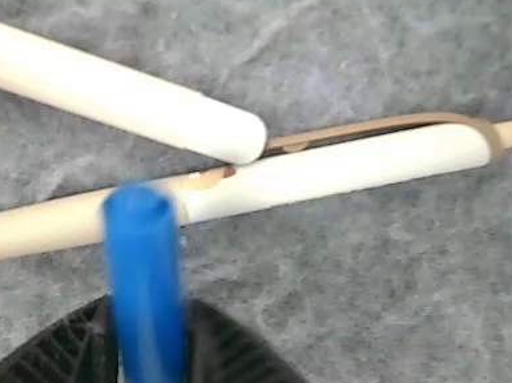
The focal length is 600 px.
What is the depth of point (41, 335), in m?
0.114
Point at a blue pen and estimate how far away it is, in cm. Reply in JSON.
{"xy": [140, 230], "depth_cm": 10.8}
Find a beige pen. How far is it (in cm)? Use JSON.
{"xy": [447, 141], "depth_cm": 12.7}
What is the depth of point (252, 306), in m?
0.144
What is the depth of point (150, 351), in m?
0.117
